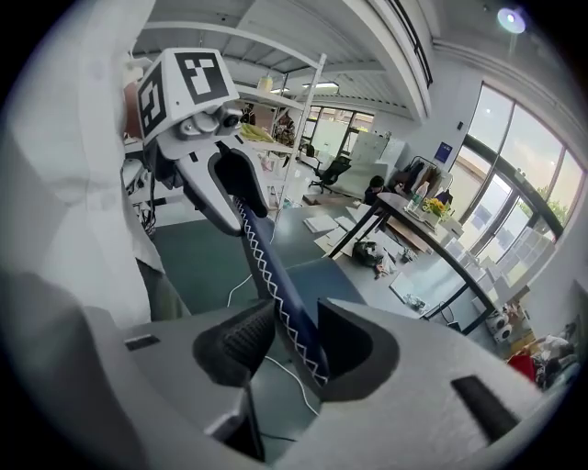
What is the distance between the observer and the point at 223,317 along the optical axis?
0.066 meters

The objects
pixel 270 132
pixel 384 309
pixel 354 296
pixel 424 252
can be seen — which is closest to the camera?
pixel 354 296

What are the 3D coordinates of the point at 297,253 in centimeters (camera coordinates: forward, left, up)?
(128.5, -2.2, -21.0)

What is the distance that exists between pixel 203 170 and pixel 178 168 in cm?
2.4

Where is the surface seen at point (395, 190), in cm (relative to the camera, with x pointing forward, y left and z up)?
(290.6, -247.2, 100.7)

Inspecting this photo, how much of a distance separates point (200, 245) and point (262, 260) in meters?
1.195

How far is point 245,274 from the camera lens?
97.4 centimetres

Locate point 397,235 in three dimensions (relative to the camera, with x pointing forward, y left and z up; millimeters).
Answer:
(2224, -1889, -75)

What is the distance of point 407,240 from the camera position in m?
2.238

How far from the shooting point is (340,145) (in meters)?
4.333

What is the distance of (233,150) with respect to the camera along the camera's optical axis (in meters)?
0.155

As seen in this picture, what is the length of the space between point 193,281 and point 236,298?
33.9 cm

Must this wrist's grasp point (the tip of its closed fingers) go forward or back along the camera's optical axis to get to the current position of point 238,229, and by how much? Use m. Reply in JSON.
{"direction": "forward", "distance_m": 0.034}

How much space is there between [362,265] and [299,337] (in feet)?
4.929

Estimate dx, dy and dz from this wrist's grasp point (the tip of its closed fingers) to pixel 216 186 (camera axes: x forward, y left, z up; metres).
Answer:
(0.019, 0.072, 0.098)

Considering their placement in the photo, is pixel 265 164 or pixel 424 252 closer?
pixel 265 164

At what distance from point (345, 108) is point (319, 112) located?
1296mm

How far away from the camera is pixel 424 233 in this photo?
610mm

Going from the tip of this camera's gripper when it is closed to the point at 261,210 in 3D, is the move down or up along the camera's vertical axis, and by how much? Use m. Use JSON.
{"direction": "up", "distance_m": 0.082}

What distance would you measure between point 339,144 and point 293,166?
4.118 meters

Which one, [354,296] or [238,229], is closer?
[238,229]

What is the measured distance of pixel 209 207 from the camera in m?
0.122

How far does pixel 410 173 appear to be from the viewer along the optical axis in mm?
2574

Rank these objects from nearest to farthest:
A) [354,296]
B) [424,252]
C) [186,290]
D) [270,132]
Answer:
[354,296] < [186,290] < [270,132] < [424,252]

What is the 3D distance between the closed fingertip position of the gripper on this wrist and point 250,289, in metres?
0.922

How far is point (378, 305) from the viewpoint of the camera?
3.410 feet

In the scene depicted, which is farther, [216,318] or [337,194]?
[337,194]
